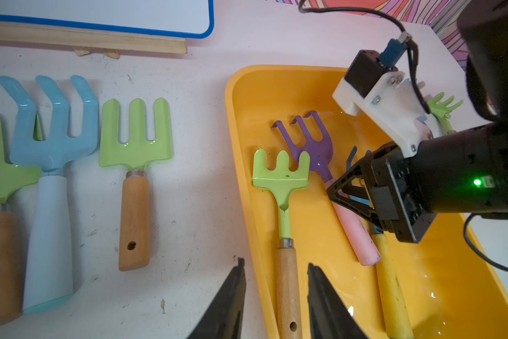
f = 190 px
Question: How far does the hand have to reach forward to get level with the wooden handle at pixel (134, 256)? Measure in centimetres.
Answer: 5.1 cm

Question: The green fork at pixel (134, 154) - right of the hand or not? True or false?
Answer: false

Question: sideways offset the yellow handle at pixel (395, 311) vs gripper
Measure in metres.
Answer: right 0.133 m

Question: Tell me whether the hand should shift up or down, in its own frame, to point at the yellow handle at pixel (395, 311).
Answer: down

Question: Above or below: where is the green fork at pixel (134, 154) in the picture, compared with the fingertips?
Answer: above

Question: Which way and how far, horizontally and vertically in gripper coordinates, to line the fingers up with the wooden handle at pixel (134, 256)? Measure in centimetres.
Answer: left 11.9 cm, then down 4.7 cm

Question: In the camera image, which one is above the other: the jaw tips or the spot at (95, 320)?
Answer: the jaw tips

